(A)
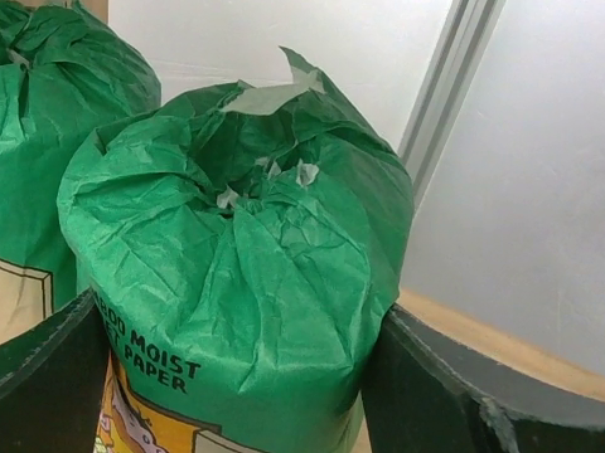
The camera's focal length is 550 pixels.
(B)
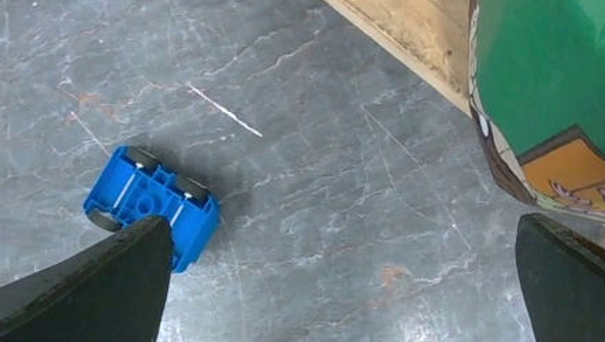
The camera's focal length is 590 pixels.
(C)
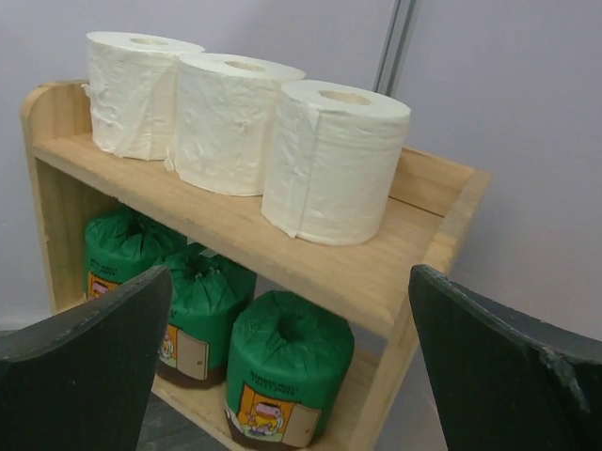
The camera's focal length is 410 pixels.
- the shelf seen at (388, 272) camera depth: 29 cm
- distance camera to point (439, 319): 12 cm
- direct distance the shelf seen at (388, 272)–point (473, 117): 29 cm
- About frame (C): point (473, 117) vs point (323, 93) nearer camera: Point (323, 93)
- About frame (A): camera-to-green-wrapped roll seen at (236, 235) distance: 12 cm
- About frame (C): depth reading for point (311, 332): 37 cm
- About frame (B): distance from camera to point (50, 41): 46 cm
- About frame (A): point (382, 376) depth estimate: 12 cm
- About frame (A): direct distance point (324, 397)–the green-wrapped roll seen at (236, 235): 4 cm
